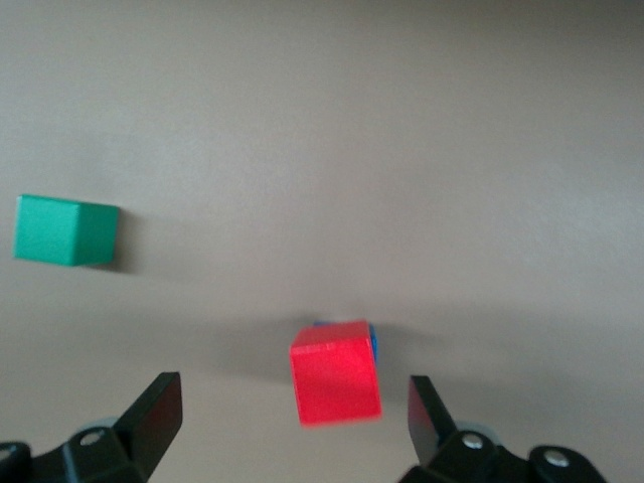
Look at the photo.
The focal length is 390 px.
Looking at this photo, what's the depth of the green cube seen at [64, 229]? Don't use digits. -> twenty-nine centimetres
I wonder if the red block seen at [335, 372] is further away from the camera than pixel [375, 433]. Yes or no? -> no
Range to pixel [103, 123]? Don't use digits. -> thirty-four centimetres
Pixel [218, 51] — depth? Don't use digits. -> thirty-three centimetres
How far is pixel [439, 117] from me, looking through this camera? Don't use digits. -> thirty-two centimetres
